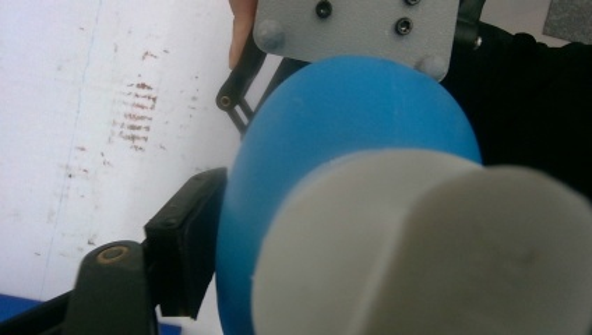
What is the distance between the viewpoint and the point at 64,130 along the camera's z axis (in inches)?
12.62

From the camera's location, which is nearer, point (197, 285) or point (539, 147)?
point (197, 285)

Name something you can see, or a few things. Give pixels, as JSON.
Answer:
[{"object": "cap", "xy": [419, 244]}]

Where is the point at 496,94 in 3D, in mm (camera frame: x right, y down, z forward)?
(258, -95, 387)

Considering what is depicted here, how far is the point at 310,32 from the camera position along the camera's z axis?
0.125 meters

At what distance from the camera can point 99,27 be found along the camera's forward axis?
31.5 centimetres

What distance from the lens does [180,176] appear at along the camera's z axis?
331mm

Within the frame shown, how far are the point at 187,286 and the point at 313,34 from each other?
10.5 cm

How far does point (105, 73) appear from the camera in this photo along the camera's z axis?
0.319m

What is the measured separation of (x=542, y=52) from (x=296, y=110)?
44.8cm

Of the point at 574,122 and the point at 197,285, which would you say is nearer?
the point at 197,285

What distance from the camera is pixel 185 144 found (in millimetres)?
329

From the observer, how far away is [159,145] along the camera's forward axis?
32.7 cm

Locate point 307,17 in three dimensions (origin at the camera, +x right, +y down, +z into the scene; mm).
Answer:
(5, -61, 122)

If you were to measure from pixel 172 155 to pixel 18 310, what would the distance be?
0.738 ft

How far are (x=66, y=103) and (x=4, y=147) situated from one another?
7.9 centimetres

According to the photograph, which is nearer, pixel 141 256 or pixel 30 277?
pixel 141 256

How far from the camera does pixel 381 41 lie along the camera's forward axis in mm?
124
